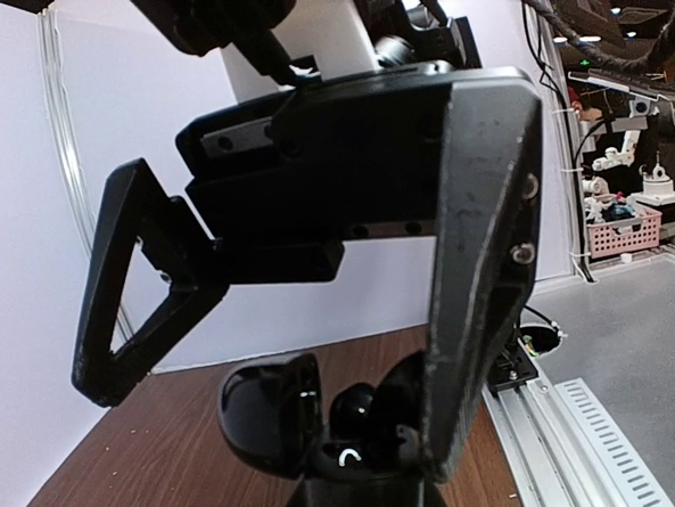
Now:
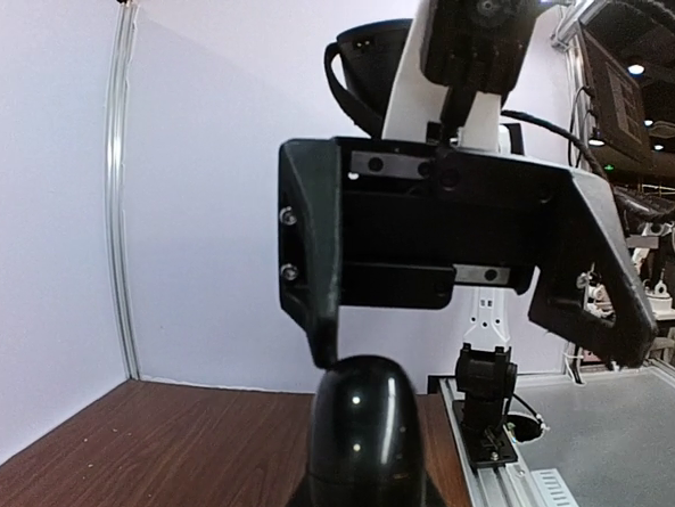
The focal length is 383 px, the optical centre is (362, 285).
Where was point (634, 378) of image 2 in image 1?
[648, 268]
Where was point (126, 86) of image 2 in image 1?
[64, 92]
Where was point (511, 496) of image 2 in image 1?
[537, 415]
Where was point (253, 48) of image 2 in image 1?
hidden
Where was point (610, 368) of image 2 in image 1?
[621, 261]
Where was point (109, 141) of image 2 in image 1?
[62, 150]
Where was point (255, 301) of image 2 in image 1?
hidden
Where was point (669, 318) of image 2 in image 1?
[673, 201]
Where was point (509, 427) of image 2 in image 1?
[525, 341]
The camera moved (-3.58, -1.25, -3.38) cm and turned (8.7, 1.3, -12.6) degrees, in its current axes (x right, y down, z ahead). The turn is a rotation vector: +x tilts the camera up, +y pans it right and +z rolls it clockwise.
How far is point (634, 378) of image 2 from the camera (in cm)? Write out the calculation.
Match in image 1: (648, 268)
Lens distortion: too large to triangulate
Depth: about 67.2 cm
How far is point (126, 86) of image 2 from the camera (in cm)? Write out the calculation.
Match in image 1: (64, 92)
Lens distortion: too large to triangulate
Depth: about 72.3 cm
